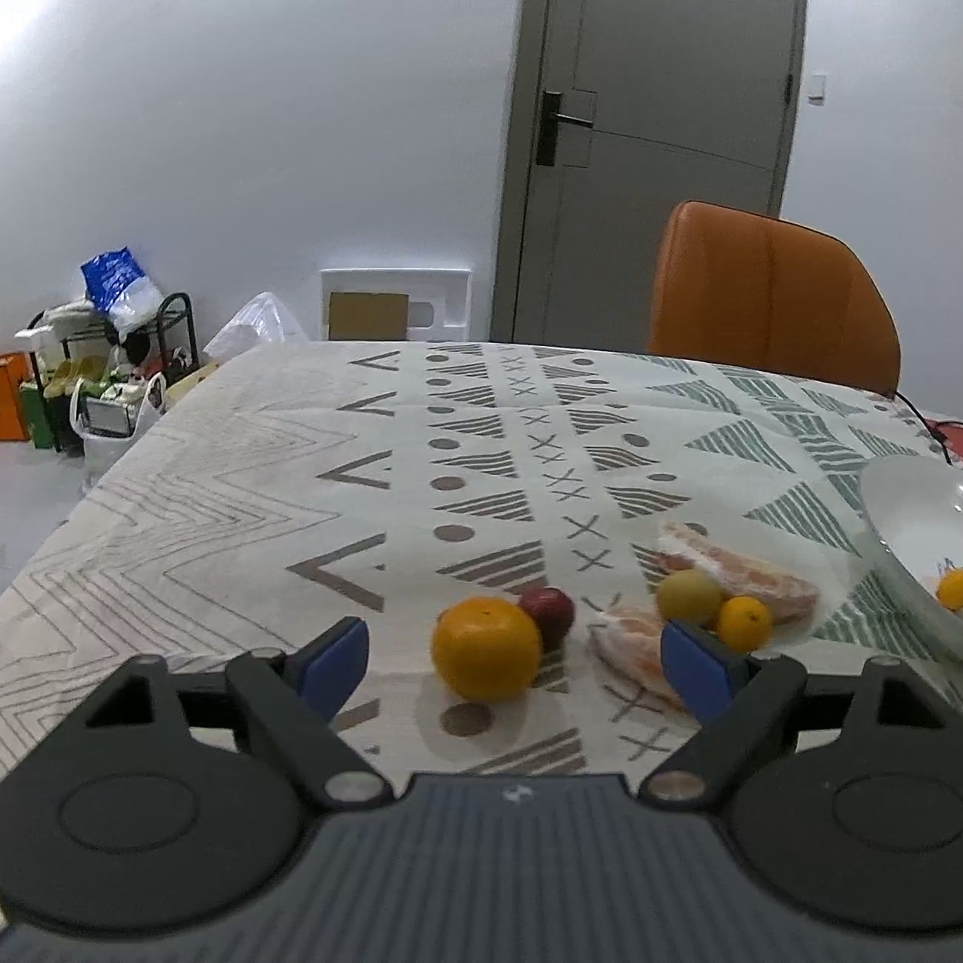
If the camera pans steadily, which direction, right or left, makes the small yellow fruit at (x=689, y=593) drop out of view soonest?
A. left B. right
A
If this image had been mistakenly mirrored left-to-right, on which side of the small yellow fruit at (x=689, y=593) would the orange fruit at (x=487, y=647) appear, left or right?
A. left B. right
B
